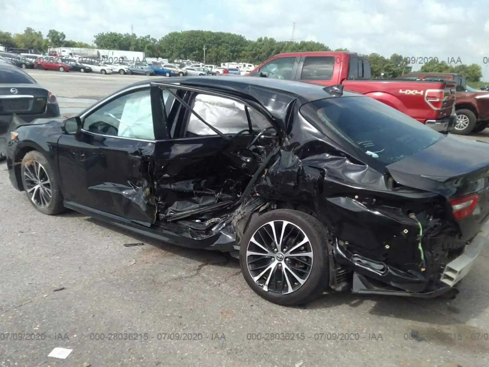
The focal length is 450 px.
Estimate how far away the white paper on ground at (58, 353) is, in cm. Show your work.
Edge pixels: (48, 356), (72, 349)
Real span ≈ 17.2 cm
Span in pixels = sqrt((72 - 48)^2 + (356 - 349)^2) = 25 px
Depth = focal length * real span / span in pixels = 450 * 17.2 / 25 = 309.6 cm
